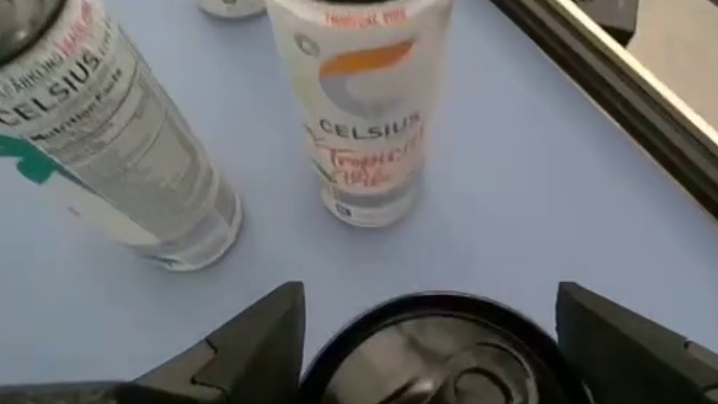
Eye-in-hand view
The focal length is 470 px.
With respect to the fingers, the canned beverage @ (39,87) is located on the left.
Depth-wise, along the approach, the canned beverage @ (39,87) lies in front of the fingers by 0.9 in.
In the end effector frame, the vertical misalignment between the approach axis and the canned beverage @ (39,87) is 1.8 in up.
